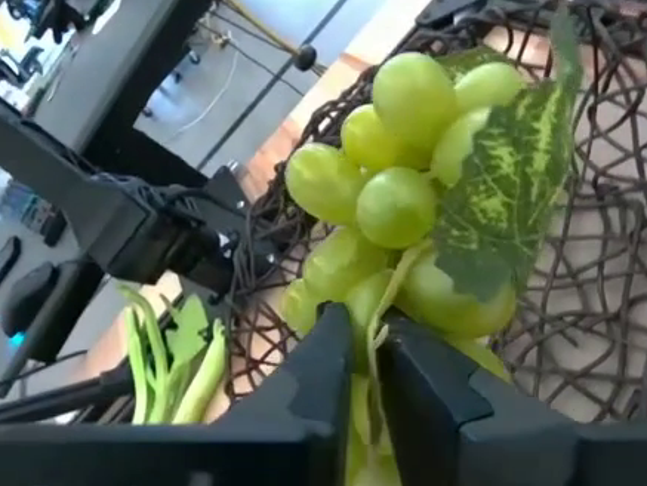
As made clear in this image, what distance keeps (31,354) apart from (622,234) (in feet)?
2.41

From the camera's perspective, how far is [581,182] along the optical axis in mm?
321

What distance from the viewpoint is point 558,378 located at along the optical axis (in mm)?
288

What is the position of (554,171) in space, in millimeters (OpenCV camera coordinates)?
(48, -15, 100)

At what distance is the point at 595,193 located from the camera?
311mm

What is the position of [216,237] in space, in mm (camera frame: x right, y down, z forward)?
(-109, -5, 493)

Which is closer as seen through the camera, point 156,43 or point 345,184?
point 345,184

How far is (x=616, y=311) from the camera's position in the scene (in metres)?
0.28

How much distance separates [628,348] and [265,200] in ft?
1.18

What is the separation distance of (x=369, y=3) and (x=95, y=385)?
7.614ft

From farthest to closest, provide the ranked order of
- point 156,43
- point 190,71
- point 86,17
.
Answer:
point 190,71 → point 86,17 → point 156,43

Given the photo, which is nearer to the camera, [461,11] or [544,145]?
[544,145]

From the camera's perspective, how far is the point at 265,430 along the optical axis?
35 mm

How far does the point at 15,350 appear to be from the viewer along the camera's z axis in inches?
26.92

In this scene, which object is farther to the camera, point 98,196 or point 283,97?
point 283,97

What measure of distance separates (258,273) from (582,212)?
298 mm

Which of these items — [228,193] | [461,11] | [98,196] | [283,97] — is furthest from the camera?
[283,97]

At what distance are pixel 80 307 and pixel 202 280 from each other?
0.34m

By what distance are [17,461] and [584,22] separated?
317 millimetres

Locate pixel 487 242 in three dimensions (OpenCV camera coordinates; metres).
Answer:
(0.034, 0.000, 0.101)

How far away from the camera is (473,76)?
0.11 meters

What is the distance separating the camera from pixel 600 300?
0.934 feet

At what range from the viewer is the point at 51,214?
0.78 meters
